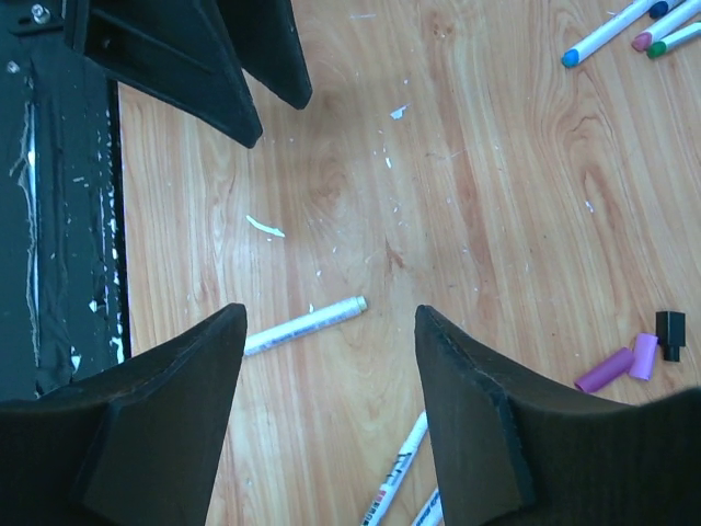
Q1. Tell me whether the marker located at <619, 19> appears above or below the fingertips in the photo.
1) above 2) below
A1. 1

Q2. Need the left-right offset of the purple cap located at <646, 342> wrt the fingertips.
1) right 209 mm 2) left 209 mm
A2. 1

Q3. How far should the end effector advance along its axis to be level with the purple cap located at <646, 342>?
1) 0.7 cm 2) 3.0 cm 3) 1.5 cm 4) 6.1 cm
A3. 4

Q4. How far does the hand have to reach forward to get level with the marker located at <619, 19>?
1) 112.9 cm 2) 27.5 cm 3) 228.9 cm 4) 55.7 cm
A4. 2

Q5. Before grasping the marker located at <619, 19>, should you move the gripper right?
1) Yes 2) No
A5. 1

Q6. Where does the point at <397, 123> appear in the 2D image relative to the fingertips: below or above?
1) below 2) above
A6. 2

